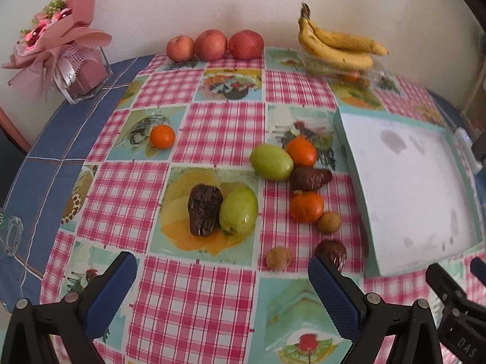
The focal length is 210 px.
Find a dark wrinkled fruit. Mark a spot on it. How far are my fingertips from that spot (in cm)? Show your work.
Where the fingertips would meet: at (220, 246), depth ~ 13.1 cm
Dark wrinkled fruit: at (204, 202), depth ~ 20.0 cm
Ahead = object depth - fingertip depth = 20.0 - 13.1 = 6.9 cm
Right of the fingertips ~ -1.5 cm
Down from the fingertips ~ -2.5 cm
Total distance = sqrt(ahead**2 + right**2 + down**2) = sqrt(6.9**2 + (-1.5)**2 + (-2.5)**2) = 7.5 cm
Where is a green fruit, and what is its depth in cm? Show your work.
Position in the image: (272, 163)
Edges: (251, 153), (291, 171)
Apparent size = sqrt((291 - 251)**2 + (171 - 153)**2) = 44 px
Physical size ~ 4.8 cm
Distance from the camera = focal length * physical size / apparent size = 210 * 4.8 / 44 = 22.9 cm
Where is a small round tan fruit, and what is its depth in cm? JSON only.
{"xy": [330, 222], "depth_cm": 18.2}
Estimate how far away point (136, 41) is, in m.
0.424
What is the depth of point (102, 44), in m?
0.260
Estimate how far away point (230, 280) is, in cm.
18.8
